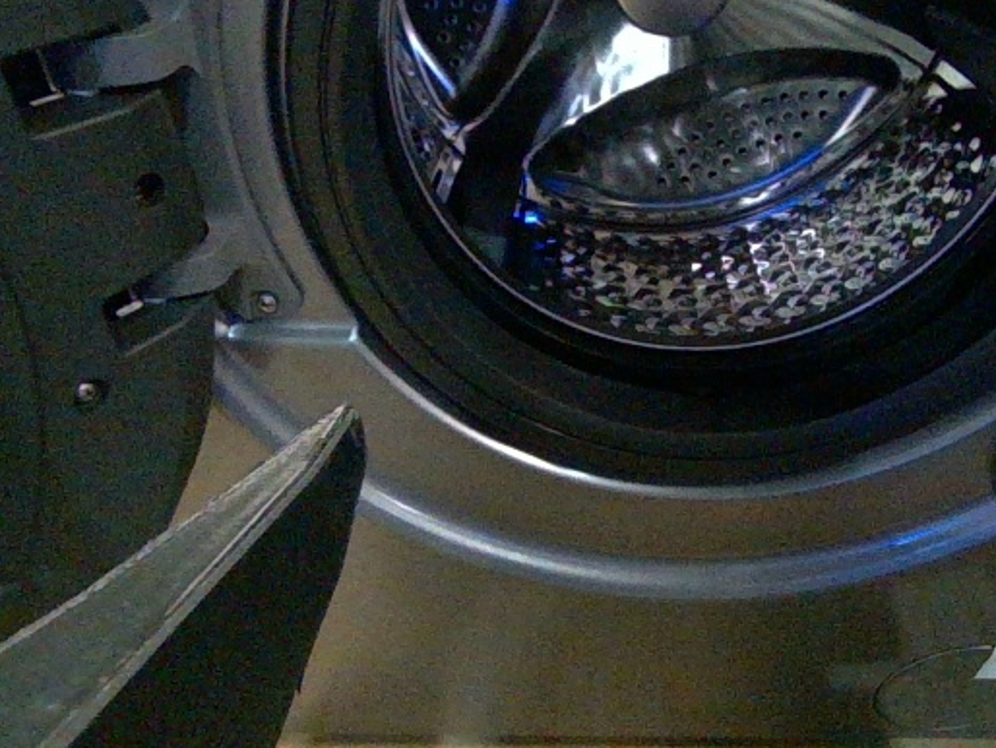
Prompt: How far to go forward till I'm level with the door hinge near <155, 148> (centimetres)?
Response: Around 17.1 cm.

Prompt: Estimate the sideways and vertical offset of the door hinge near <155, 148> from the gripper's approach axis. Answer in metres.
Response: 0.160 m to the left, 0.020 m down.

